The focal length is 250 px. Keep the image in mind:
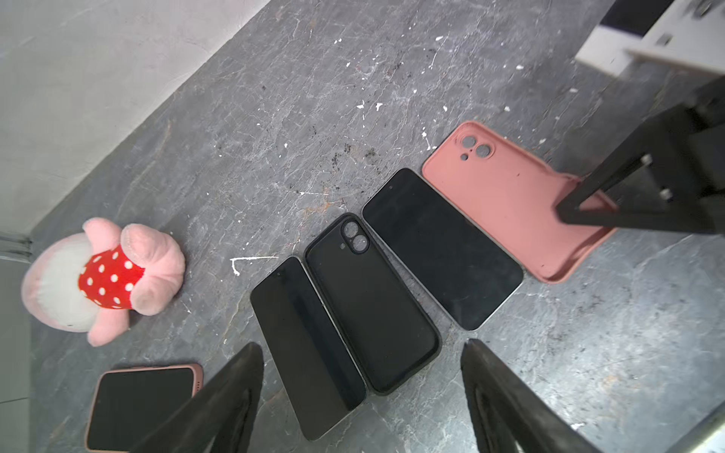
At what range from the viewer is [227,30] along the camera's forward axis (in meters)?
0.487

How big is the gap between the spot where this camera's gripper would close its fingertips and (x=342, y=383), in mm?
162

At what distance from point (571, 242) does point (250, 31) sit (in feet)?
1.850

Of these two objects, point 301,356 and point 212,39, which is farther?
point 212,39

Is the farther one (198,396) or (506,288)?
(506,288)

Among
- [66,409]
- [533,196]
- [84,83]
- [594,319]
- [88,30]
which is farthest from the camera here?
[84,83]

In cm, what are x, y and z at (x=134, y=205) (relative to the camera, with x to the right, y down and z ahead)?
(-36.8, -1.6, 41.1)

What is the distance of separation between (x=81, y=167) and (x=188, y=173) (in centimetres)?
29.2

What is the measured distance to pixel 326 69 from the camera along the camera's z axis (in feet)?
1.206

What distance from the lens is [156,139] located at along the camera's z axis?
45.0 centimetres

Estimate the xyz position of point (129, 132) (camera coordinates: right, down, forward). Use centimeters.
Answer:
(-45.6, -15.5, 49.8)

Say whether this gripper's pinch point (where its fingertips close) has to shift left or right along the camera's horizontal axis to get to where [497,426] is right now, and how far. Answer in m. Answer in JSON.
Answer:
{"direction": "right", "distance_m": 0.038}

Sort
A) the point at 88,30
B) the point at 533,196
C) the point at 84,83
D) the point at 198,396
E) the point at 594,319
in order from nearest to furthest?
the point at 198,396 < the point at 594,319 < the point at 533,196 < the point at 88,30 < the point at 84,83

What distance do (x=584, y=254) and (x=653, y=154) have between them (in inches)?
3.27

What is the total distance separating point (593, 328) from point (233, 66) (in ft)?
1.891

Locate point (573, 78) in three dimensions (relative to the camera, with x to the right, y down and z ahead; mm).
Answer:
(209, -128, 251)

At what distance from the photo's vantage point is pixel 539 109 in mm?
252

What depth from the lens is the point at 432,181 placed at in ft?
0.861

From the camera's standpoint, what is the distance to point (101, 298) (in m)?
0.285

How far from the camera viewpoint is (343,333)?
243 millimetres

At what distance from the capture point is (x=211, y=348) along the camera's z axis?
28.4cm

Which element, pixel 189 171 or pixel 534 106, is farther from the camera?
pixel 189 171

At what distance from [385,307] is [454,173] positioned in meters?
0.142

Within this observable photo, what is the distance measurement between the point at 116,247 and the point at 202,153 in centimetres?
16.6

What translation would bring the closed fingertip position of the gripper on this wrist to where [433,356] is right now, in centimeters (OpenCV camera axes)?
(5.9, 5.8, 11.6)

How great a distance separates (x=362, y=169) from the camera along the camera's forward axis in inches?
11.62

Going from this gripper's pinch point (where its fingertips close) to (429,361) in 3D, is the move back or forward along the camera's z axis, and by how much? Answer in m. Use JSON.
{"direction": "forward", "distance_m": 0.115}
